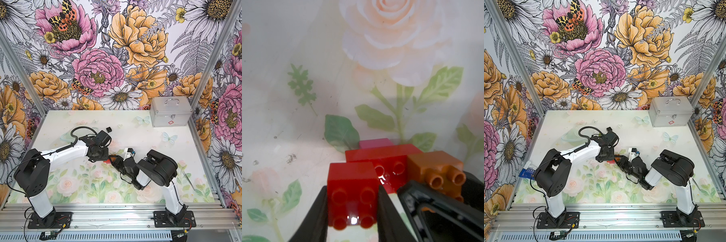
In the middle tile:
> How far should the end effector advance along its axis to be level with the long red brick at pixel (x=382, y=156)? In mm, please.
Close to 24mm.
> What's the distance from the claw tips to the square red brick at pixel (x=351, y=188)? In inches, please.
It measures 0.8in.
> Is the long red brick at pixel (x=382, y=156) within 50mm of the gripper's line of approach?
yes
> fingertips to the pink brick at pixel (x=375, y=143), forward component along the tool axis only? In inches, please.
Something like 2.0in.
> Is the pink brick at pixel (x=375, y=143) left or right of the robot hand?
Right, judging by the image.
